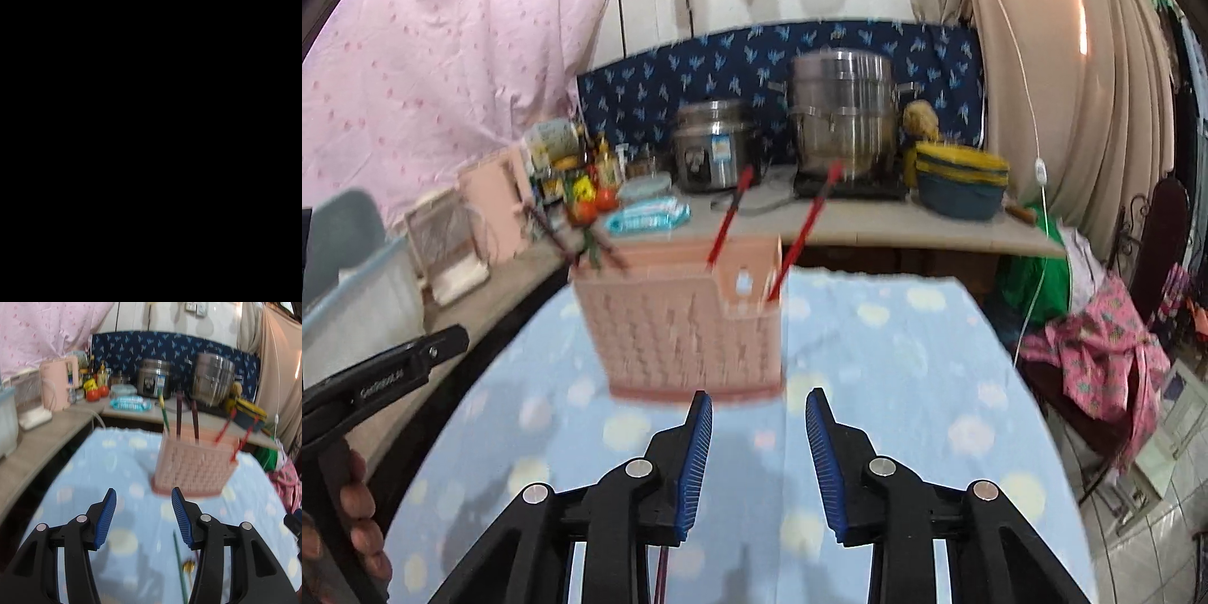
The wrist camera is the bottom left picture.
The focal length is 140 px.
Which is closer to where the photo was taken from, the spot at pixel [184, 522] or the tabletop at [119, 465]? the spot at pixel [184, 522]
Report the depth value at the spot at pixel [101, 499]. 10.9 in
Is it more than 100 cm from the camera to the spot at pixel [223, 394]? no
